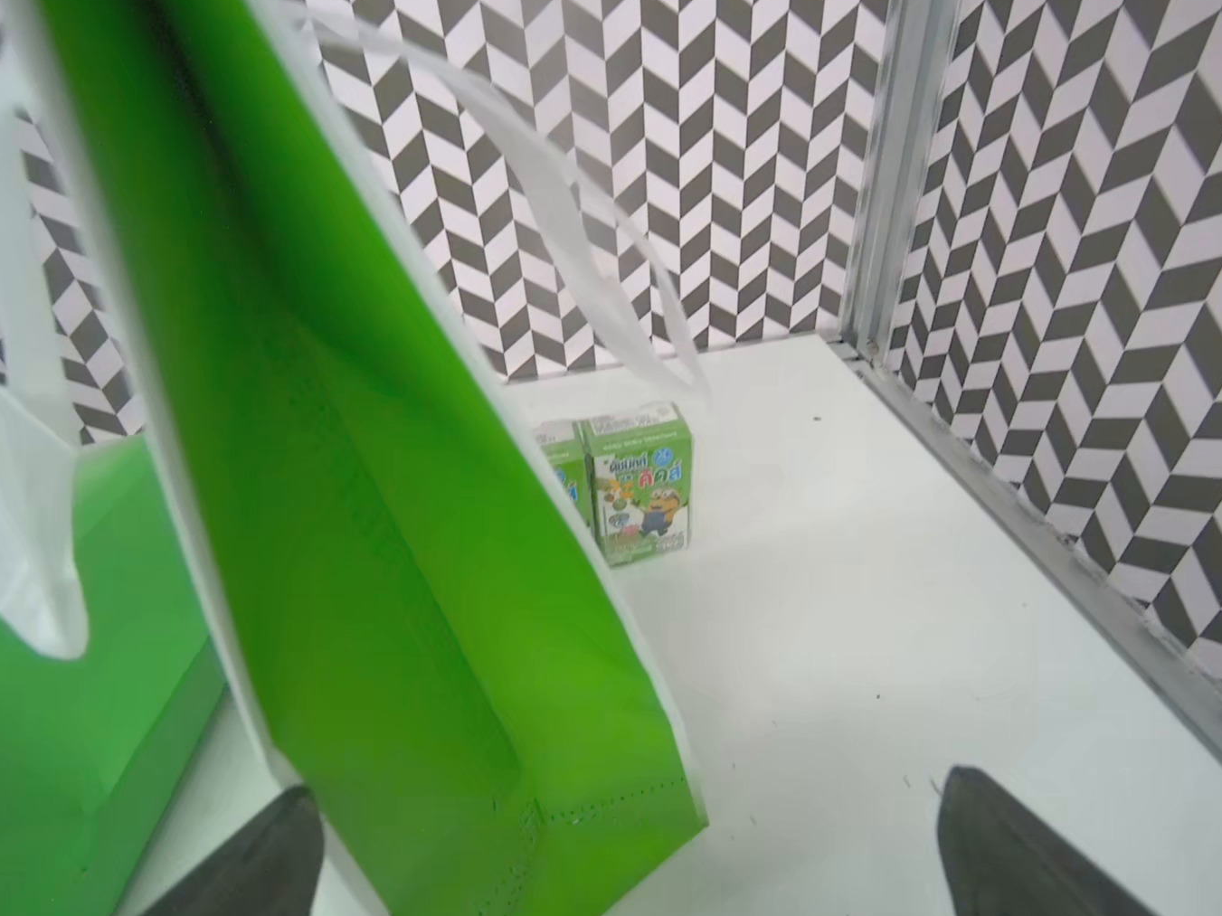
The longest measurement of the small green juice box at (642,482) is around 75 millimeters.
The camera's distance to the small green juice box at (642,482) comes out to 302 millimeters.
